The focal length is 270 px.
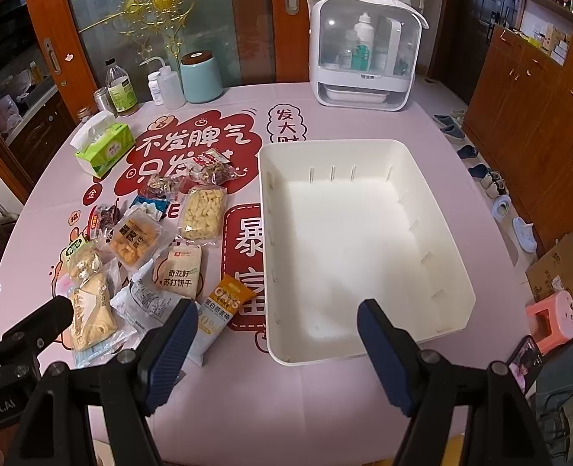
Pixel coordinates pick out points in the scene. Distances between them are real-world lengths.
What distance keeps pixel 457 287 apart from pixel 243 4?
0.802 meters

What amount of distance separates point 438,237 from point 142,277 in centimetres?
39.7

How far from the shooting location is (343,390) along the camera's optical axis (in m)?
0.279

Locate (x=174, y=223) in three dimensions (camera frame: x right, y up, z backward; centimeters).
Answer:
(-19.0, 1.6, -42.0)

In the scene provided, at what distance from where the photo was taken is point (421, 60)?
2391 millimetres

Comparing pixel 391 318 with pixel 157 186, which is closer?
pixel 391 318

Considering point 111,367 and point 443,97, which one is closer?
point 111,367

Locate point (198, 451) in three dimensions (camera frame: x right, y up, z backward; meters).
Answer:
(-0.106, -0.271, -0.230)

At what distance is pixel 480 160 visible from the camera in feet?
5.234

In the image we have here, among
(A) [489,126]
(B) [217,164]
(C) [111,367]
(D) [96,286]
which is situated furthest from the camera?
(A) [489,126]

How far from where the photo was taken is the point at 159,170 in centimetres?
49.4

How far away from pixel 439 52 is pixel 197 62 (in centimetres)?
309.2

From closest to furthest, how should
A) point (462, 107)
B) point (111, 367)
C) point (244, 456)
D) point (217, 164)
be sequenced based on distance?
point (111, 367) → point (244, 456) → point (217, 164) → point (462, 107)

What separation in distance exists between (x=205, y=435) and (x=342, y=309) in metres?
0.245

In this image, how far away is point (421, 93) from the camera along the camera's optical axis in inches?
85.62

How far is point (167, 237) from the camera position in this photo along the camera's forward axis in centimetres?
37.9

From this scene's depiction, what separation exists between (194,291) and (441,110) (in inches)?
102.55

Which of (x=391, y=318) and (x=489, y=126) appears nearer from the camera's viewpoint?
(x=391, y=318)

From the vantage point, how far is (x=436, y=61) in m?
2.282

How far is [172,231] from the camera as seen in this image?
38.9 centimetres

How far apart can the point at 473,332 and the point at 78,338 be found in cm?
58.7

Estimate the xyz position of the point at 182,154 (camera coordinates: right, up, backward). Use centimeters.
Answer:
(-22.3, 16.8, -52.0)

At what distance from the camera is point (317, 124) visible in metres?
0.566
